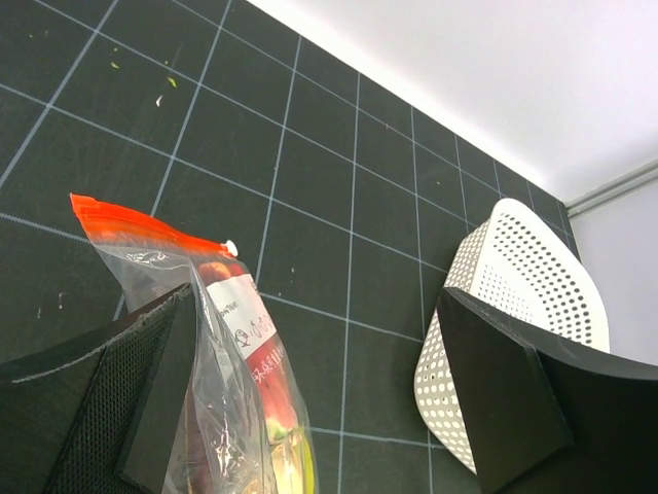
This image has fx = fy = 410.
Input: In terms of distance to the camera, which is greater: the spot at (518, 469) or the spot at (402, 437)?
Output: The spot at (402, 437) lies farther out.
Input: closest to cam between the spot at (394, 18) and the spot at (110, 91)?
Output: The spot at (110, 91) is closest.
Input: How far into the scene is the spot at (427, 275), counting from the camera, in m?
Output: Around 0.513 m.
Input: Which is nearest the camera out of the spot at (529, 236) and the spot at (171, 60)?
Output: the spot at (171, 60)
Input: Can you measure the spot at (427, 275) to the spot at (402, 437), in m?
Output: I get 0.201 m.
